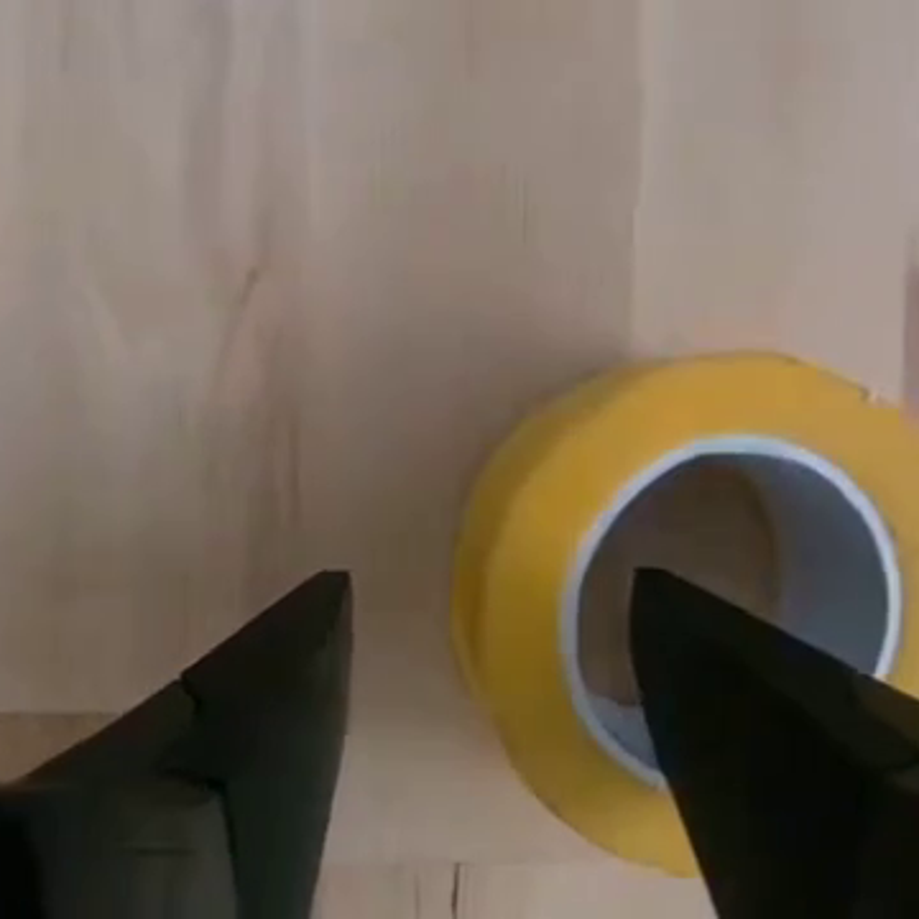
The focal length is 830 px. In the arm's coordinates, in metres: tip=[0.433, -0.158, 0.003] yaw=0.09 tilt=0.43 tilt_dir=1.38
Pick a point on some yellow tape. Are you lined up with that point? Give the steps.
Yellow tape: pixel (547, 511)
Where the gripper would land: (504, 602)
Gap right in the image: about 0.001 m
Gap up in the image: about 0.012 m
Image right, in the arm's axes = (cos(yaw), sin(yaw)) = (cos(0.09), sin(0.09)) = (0.996, 0.090)
Image up, in the arm's axes = (-sin(yaw), cos(yaw)) = (-0.090, 0.996)
Move = gap right * image right + gap up * image up = 0.001 * (0.996, 0.090) + 0.012 * (-0.090, 0.996) = (0.000, 0.012) m
Goal = tip + move = (0.433, -0.158) + (0.000, 0.012) = (0.433, -0.146) m
Distance to move = sqrt(0.000^2 + 0.012^2) = 0.012 m
Lined up (within 0.02 m)? 0.012 < 0.02, so yes
